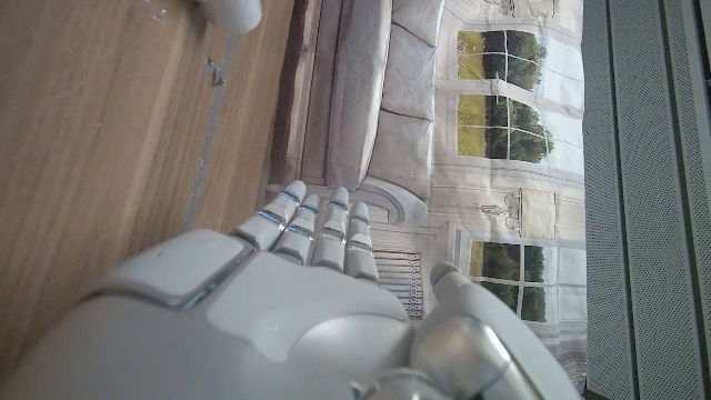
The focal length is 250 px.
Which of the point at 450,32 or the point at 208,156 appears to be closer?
the point at 208,156

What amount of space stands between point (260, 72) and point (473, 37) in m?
0.598

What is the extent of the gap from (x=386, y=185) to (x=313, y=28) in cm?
37.5

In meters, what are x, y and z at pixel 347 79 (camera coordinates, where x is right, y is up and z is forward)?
(-0.030, 0.270, 0.560)

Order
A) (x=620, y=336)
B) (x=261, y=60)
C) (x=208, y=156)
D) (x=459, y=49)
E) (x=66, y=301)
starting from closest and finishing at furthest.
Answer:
(x=66, y=301)
(x=208, y=156)
(x=261, y=60)
(x=459, y=49)
(x=620, y=336)

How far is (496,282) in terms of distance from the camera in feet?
1.971

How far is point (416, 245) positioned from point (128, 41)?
0.553 meters

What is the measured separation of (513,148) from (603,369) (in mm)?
1202

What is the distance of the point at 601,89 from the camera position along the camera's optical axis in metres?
1.283

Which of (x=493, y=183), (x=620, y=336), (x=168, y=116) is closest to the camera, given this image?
(x=168, y=116)

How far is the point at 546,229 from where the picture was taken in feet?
2.026

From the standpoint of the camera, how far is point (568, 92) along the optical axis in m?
0.715

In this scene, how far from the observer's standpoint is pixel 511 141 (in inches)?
24.56

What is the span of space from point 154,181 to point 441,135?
594 mm

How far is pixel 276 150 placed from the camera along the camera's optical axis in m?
0.529

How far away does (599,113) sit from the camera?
4.179ft

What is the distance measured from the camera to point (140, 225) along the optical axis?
0.167 metres

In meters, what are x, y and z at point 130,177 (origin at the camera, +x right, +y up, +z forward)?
(-0.141, 0.018, 0.151)

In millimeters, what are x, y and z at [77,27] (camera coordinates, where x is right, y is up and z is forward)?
(-122, 72, 107)

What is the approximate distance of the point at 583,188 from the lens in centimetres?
68.0

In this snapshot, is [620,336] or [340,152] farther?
[620,336]

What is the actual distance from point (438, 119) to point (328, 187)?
33.4cm

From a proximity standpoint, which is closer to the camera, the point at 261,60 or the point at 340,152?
the point at 261,60
